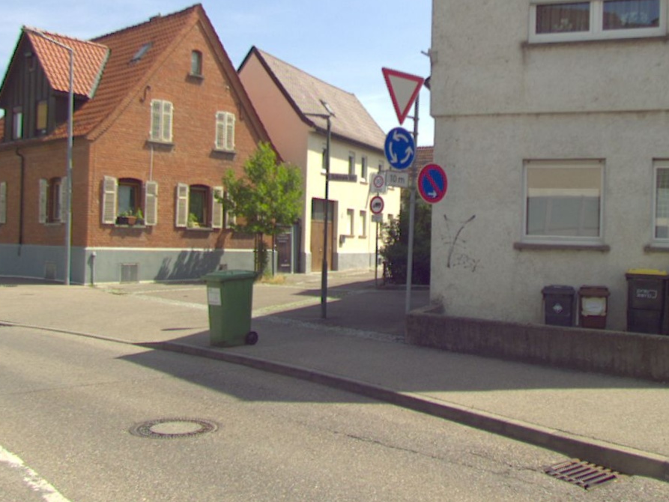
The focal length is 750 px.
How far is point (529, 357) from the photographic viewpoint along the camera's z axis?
8.86 metres

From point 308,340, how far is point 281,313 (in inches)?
195

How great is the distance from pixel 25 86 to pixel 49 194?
15.2ft

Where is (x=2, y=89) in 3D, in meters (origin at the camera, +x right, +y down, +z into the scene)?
(-12.47, -5.91, 28.44)

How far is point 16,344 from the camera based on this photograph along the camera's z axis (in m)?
12.8

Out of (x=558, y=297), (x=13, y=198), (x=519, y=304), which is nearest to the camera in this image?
(x=558, y=297)

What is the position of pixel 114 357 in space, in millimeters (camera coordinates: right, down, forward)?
(-3229, 1528, 11203)

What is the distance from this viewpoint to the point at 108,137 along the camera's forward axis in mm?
24652

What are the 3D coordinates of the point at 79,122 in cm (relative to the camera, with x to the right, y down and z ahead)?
(-883, -434, 2614)

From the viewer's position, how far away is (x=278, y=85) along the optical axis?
32383 millimetres

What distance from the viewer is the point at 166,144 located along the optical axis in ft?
86.0

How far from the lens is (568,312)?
10.7m

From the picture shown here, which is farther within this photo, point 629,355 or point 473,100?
point 473,100

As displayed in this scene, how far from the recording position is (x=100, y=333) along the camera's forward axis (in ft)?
46.7

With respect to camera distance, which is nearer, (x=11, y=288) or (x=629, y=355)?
(x=629, y=355)

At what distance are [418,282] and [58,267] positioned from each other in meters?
12.0

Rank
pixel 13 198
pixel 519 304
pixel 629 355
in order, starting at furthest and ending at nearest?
pixel 13 198 > pixel 519 304 > pixel 629 355

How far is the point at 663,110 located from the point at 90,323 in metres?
11.5

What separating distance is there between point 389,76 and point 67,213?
16.4 meters

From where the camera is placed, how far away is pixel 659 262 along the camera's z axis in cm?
1069

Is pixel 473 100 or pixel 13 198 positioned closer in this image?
pixel 473 100

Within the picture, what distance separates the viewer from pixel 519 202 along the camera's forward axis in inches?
447

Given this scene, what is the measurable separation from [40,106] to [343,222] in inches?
548
